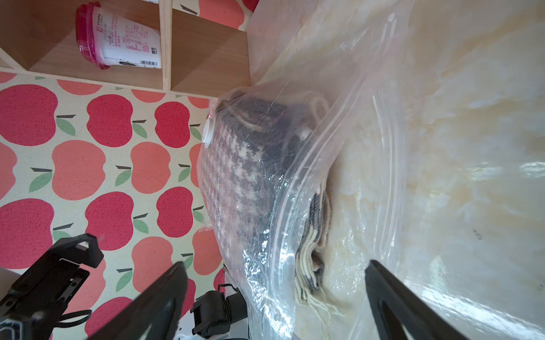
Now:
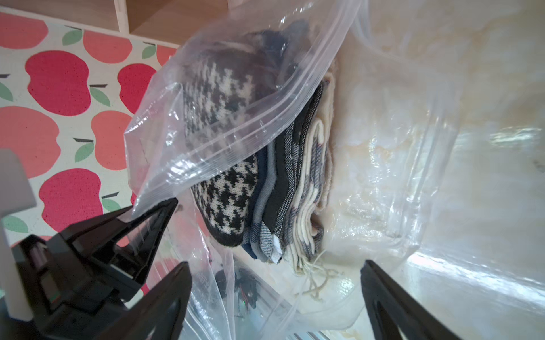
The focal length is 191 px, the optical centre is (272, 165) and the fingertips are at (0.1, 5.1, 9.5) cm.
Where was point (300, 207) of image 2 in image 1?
[301, 245]
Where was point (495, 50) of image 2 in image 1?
[442, 140]
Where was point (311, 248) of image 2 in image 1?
[313, 281]
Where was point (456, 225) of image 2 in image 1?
[424, 274]
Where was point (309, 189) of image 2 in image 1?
[309, 230]
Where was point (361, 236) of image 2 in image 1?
[354, 276]
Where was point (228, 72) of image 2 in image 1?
[245, 144]
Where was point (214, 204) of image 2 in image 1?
[230, 239]
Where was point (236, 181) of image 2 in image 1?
[249, 221]
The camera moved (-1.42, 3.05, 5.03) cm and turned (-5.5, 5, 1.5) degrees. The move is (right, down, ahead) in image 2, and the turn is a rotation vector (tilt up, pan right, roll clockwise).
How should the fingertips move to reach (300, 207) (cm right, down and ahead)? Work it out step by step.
In image 1: (301, 245)
Lens distortion: small, but non-square pixels can throw off triangulation
Depth ≈ 23.2 cm
Right of the camera ≈ 3.3 cm
Down from the camera ≈ 4.8 cm
Offset = (right, down, depth) − fingertips = (3.3, 4.8, 23.2) − (0.1, 5.1, 9.5) = (3.2, -0.3, 13.7) cm
Between the fingers? no
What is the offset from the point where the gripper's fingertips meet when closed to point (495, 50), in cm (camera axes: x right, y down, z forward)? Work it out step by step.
In image 1: (442, 140)
Lens distortion: small
Corrected for the turn = (442, 140) rotated by (5.5, -5, -1.5) degrees = (416, 119)
Shift in x = 416 − 495 = -79 px
Pixels from centre = 416 − 272 = 144 px
Depth = (focal length × move right − pixels from centre × move ahead) / shift = (191 × (-1.42) − 144 × 5.03) / (-79) = (-271.22 − 724.32) / (-79) = -995.54 / (-79) = 12.6 cm
Right of the camera ≈ 14.8 cm
Down from the camera ≈ -7.1 cm
Offset = (right, down, depth) − fingertips = (14.8, -7.1, 12.6) − (0.1, 5.1, 9.5) = (14.7, -12.2, 3.1) cm
Between the fingers? no
